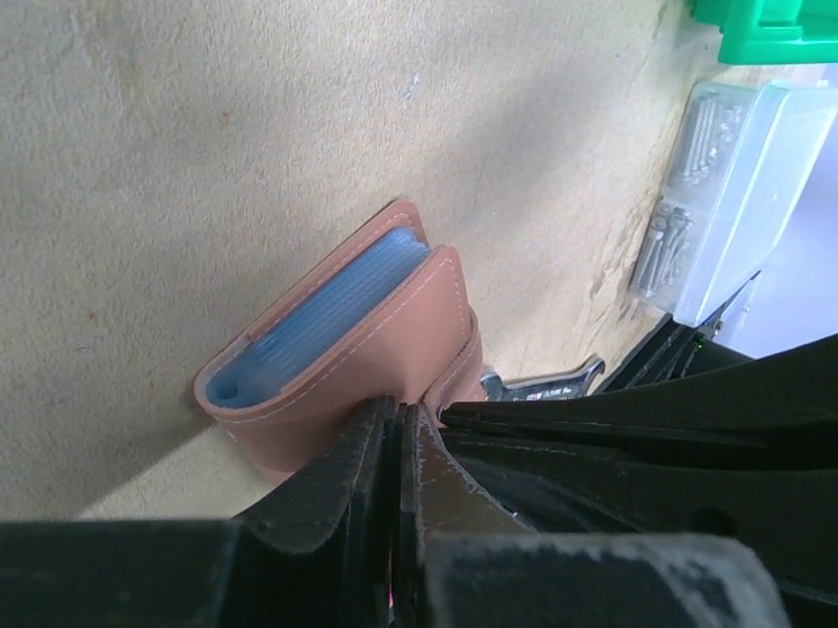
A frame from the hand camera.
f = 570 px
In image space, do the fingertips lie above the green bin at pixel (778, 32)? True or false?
false
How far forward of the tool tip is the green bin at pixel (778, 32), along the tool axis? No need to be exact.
16 centimetres
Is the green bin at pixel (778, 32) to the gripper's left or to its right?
right
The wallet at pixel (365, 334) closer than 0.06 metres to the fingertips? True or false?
true
